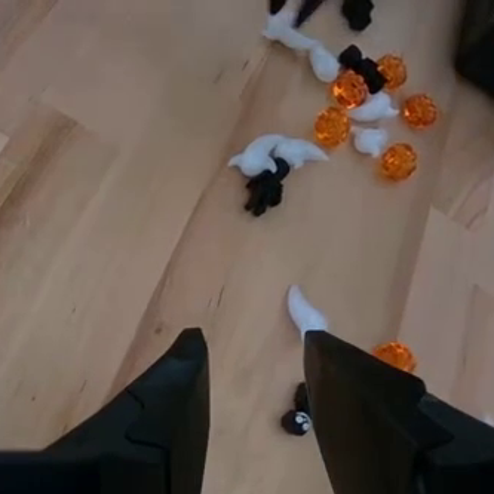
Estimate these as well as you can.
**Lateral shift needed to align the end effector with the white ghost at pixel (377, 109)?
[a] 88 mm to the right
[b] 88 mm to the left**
[a] 88 mm to the right

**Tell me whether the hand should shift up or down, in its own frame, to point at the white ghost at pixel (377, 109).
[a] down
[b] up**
[b] up

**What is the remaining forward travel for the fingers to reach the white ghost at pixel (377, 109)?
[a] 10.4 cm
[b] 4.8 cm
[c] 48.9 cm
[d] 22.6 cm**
[d] 22.6 cm

